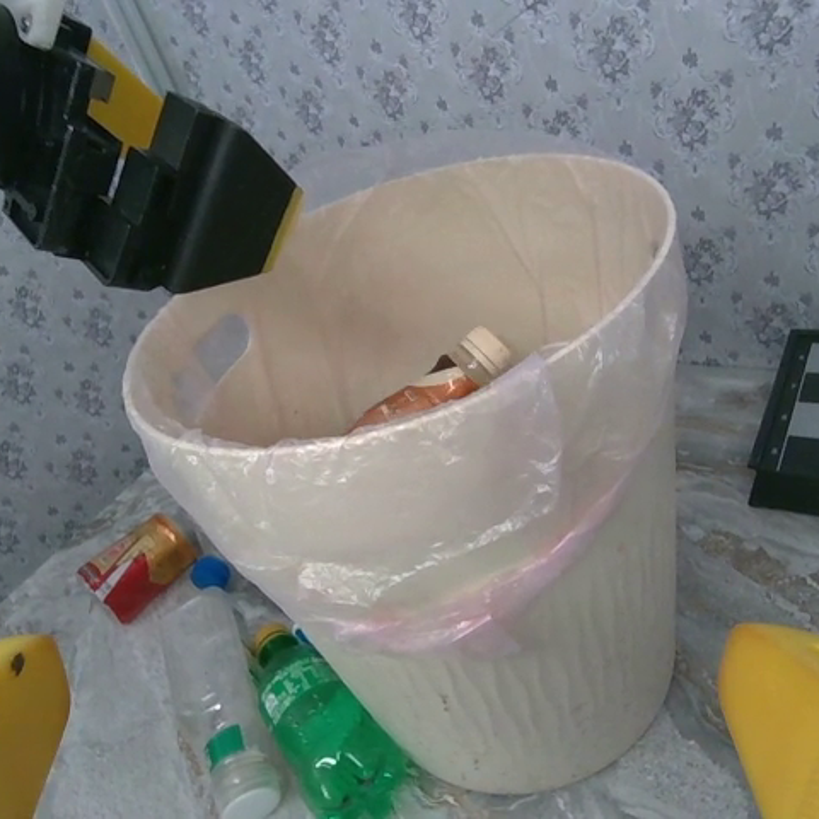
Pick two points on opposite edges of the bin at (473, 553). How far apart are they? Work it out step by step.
Actual size ~ 35.1 cm
Opposite edges: (391, 732), (412, 144)
Size in the image = sqrt((412 - 391)**2 + (732 - 144)**2) = 588 px
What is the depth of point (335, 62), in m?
0.691
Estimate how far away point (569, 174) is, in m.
0.361
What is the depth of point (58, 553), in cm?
74.0
